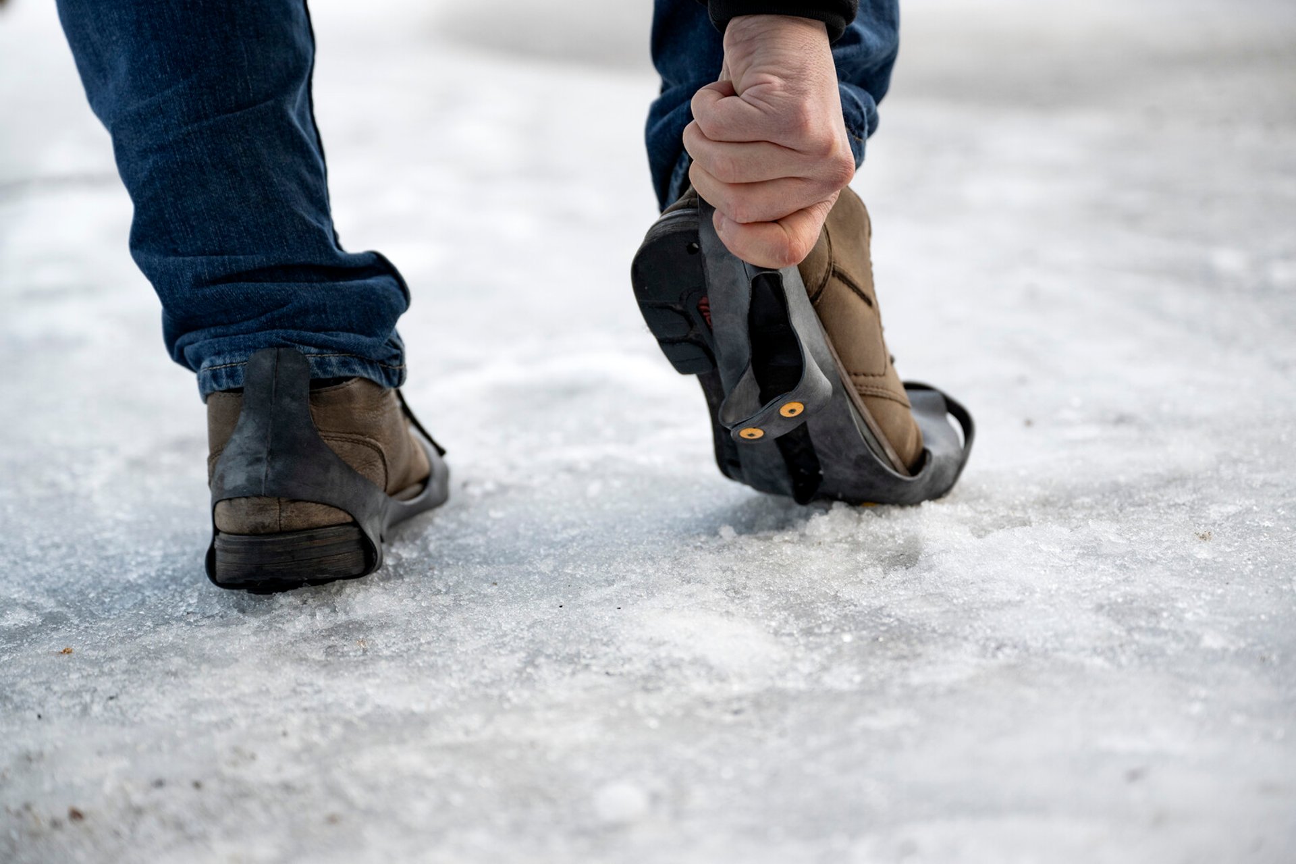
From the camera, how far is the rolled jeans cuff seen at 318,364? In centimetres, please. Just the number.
77.8
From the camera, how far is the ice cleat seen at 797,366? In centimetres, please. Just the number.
75.4
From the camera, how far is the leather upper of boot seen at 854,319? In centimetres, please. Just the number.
81.2
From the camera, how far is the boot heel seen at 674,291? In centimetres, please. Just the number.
75.4
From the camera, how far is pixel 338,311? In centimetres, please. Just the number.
78.5
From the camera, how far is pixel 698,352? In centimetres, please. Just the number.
78.1
